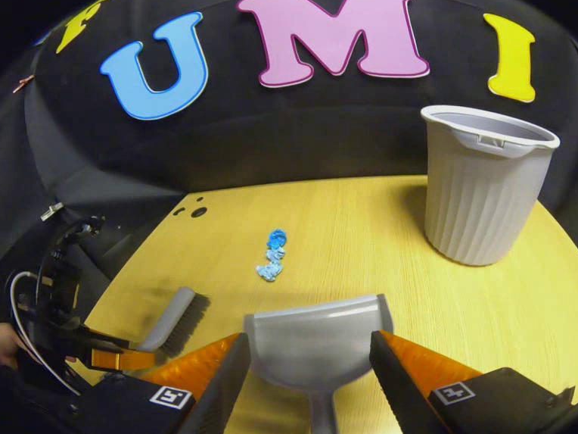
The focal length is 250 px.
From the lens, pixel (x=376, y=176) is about 65.0 centimetres away.
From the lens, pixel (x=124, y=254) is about 75.2 centimetres away.
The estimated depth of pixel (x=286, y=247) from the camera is 47.6 centimetres.
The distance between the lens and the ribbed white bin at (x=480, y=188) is 24.1 centimetres.
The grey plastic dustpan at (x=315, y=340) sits 28.5 centimetres from the camera.
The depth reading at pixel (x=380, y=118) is 50.8 centimetres.
